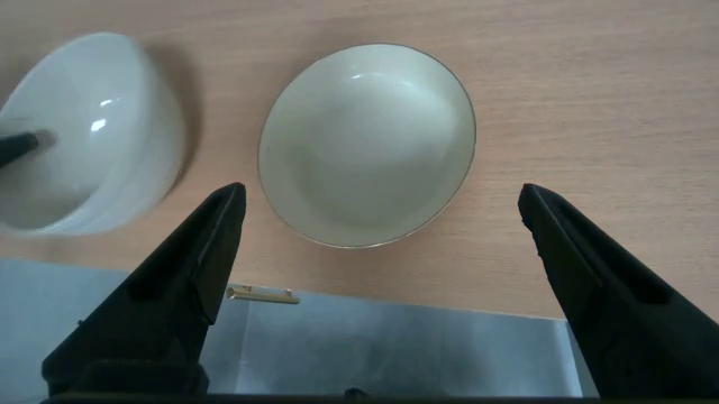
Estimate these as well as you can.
Planning a pinch grasp on the bowl seen at (367, 140): how wide is it? No need to be exact.
15 centimetres

Compute the depth of the bowl seen at (367, 140) in camera coordinates. No need to be exact.
29 centimetres

